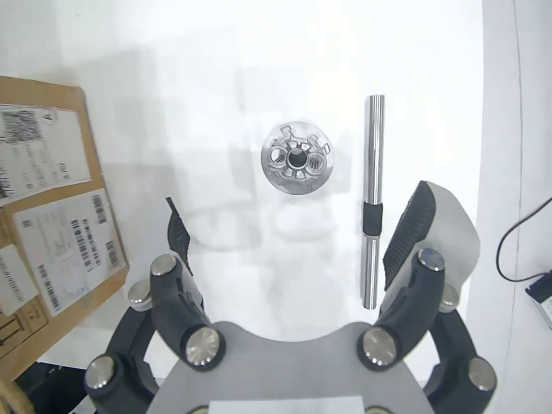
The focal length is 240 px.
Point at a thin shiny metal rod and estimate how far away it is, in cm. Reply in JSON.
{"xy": [375, 104], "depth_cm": 22.2}
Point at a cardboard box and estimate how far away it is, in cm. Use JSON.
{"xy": [59, 252], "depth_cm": 20.1}
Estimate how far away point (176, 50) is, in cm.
23.1
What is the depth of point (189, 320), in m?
0.065
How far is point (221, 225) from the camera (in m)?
0.269
